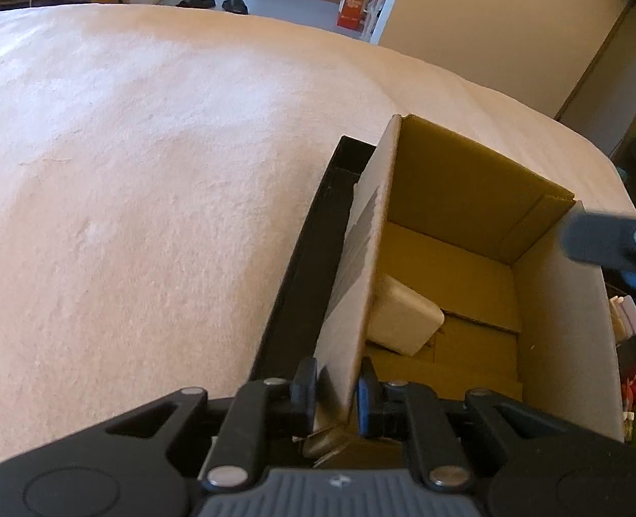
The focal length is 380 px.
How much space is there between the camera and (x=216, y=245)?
10.15 inches

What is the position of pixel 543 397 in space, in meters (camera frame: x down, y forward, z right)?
(0.092, 0.206, 0.148)

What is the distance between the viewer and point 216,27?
51.4 centimetres

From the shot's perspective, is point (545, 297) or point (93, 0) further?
point (93, 0)

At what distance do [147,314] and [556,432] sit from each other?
21.9 centimetres

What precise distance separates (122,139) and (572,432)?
375 millimetres

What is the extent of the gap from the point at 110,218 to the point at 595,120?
1.721 meters

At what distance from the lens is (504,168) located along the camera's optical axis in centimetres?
23.4

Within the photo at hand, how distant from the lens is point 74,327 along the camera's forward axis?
0.198 m

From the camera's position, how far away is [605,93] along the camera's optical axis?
3.723 ft

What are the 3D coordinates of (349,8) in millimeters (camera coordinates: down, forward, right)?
(-1436, 1821, 158)

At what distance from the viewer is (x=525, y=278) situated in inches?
10.89

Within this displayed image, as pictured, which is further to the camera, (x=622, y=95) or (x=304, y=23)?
(x=304, y=23)

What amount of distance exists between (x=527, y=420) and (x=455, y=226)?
0.226m

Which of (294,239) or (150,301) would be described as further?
(294,239)

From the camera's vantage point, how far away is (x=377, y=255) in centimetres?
15.5

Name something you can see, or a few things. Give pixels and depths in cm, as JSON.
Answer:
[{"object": "white plug-in charger block", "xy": [404, 315], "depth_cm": 21.3}, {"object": "open brown cardboard box", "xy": [567, 323], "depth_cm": 21.0}, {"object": "shallow black tray", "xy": [292, 282], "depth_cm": 24.9}]

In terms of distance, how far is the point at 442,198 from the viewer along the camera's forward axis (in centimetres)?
26.7
